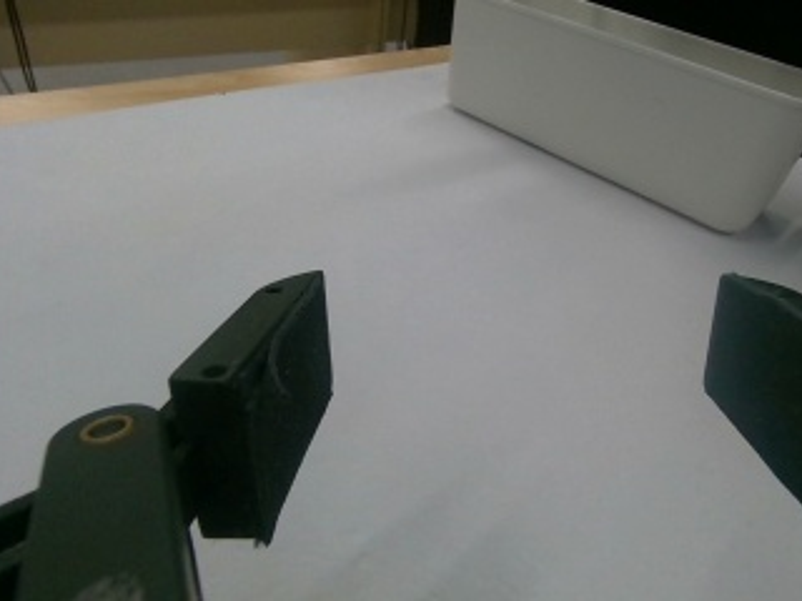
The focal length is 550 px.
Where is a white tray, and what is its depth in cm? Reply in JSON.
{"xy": [687, 118], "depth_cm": 34.1}
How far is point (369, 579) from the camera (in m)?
0.16
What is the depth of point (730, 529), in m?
0.19
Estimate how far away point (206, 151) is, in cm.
33.7
